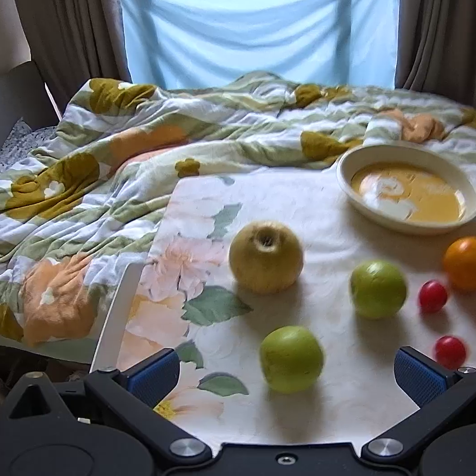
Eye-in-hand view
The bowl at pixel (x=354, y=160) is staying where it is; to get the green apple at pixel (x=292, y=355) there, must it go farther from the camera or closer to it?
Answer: farther
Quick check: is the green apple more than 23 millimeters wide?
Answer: Yes.
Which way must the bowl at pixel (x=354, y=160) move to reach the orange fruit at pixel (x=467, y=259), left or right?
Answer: right
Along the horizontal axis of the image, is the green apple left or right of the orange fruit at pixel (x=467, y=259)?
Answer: left
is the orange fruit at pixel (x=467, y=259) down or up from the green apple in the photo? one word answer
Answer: up
